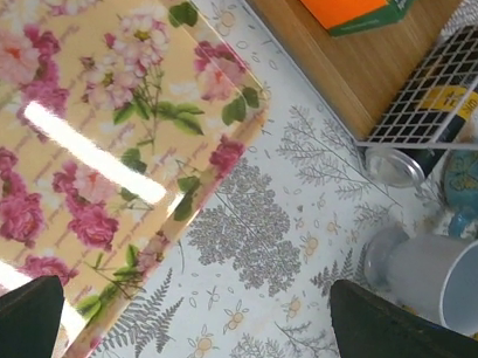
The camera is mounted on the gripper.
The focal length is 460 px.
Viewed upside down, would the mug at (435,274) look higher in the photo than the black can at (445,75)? yes
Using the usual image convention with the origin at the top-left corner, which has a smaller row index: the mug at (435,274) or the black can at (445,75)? the black can
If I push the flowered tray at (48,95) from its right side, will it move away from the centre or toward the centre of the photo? away from the centre
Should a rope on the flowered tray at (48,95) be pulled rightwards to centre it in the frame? yes
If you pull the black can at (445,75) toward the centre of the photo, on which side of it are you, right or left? left
